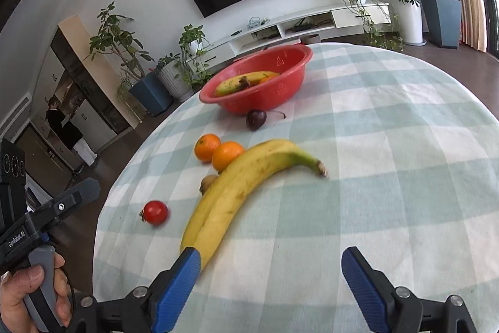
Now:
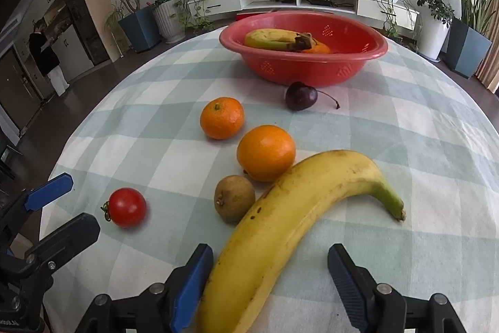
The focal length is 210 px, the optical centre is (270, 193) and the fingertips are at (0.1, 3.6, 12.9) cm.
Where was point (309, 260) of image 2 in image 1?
[257, 214]
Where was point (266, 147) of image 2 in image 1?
[224, 154]
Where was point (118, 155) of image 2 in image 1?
[149, 188]
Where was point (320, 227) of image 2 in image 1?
[265, 193]
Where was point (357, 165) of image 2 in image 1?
[273, 146]
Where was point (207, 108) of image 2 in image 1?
[196, 144]
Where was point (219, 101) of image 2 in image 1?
[202, 137]
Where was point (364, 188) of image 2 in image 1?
[283, 159]
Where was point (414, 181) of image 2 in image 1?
[338, 144]
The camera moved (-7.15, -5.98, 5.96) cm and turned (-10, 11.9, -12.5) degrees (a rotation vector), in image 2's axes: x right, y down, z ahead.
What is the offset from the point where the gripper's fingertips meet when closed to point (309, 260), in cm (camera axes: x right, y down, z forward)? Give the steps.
In image 1: (257, 214)
Lens distortion: small
With the camera's turn undone = (257, 214) rotated by (10, -11.9, 12.5) degrees = (212, 169)
Parallax in x = 212 - 309 = -97 px
Pixels from centre = 212 - 270 = -58 px
Depth = (focal length * move right - pixels from centre * move ahead) / parallax = (210 * (-7.15) - (-58) * 5.96) / (-97) = (-1501.5 - (-345.68)) / (-97) = -1155.82 / (-97) = 11.9 cm
Right of the camera ~ 2.3 cm
Down from the camera ~ 4.0 cm
From the fingertips = (right, down, depth) - fingertips = (2.3, 4.0, 11.9) - (0.1, 3.6, 12.9) = (2.2, 0.4, -1.0) cm
If I closed now, would that point be between the fingertips? maybe
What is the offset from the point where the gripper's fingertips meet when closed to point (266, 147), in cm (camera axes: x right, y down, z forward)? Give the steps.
In image 1: (224, 154)
Lens distortion: small
With the camera's turn undone = (224, 154) rotated by (10, -11.9, 12.5) degrees = (187, 95)
Parallax in x = 187 - 266 = -79 px
Pixels from centre = 187 - 270 = -83 px
Depth = (focal length * move right - pixels from centre * move ahead) / parallax = (210 * (-7.15) - (-83) * 5.96) / (-79) = (-1501.5 - (-494.68)) / (-79) = -1006.82 / (-79) = 12.7 cm
Right of the camera = (x - centre x) * depth / focal length = (266 - 270) * 12.7 / 210 = -0.2 cm
Down from the camera = (y - centre y) * depth / focal length = (147 - 193) * 12.7 / 210 = -2.8 cm
From the fingertips = (right, down, depth) - fingertips = (-0.2, -2.8, 12.7) - (0.1, 3.6, 12.9) = (-0.3, -6.4, -0.2) cm
If I closed now, would that point be between the fingertips? no
